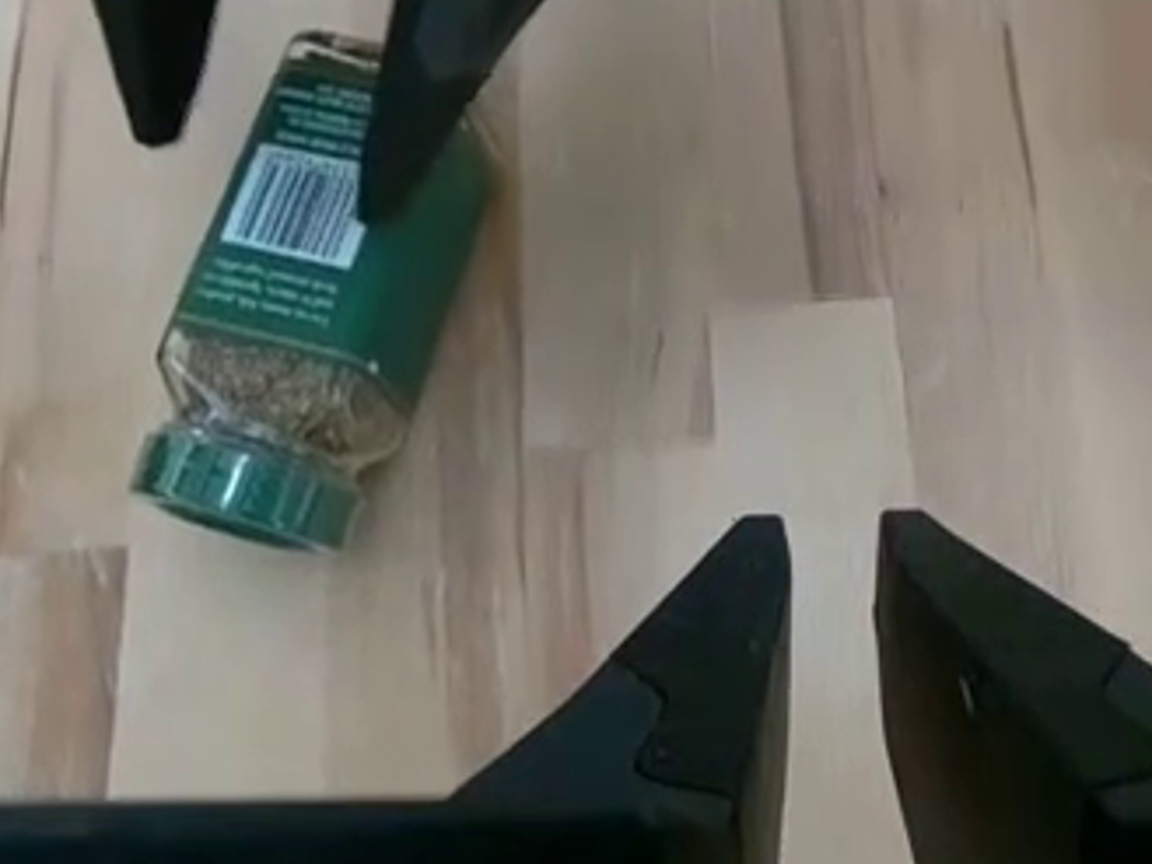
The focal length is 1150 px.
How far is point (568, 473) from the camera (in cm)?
26.0
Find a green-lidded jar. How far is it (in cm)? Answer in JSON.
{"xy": [320, 295], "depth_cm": 22.8}
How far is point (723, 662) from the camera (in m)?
0.073
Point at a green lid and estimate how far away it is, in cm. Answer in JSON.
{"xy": [239, 487], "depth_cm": 22.5}
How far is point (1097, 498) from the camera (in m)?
0.255
